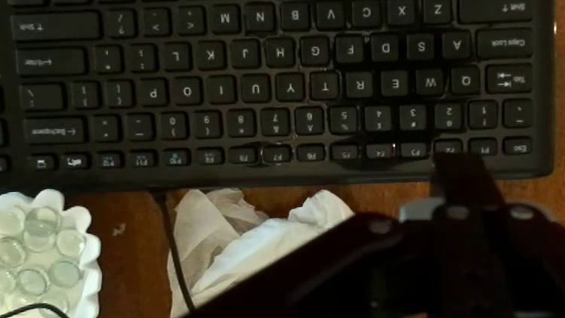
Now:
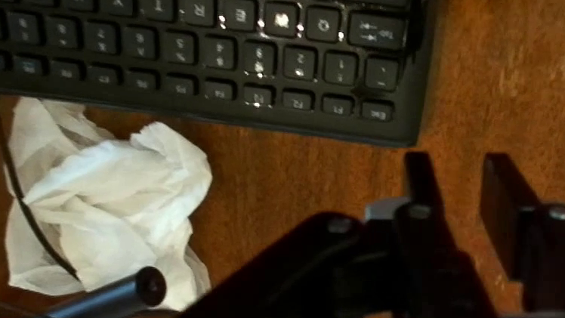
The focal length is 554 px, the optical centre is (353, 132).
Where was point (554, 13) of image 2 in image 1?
out of view
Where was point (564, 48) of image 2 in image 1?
out of view
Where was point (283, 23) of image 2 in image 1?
[432, 84]
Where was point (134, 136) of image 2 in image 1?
[293, 211]
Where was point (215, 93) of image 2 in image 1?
[377, 153]
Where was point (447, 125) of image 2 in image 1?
out of view
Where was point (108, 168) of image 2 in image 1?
[274, 243]
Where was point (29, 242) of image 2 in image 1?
out of view
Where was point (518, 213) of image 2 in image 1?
on the gripper
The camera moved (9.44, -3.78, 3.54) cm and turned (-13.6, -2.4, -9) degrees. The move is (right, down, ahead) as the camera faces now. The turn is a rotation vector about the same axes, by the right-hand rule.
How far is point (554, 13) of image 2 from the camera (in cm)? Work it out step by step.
Match in image 1: out of view, so can't triangulate
Depth ≈ 25.3 cm
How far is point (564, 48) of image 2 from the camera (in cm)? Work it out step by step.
Match in image 1: out of view, so can't triangulate
Depth ≈ 25.9 cm
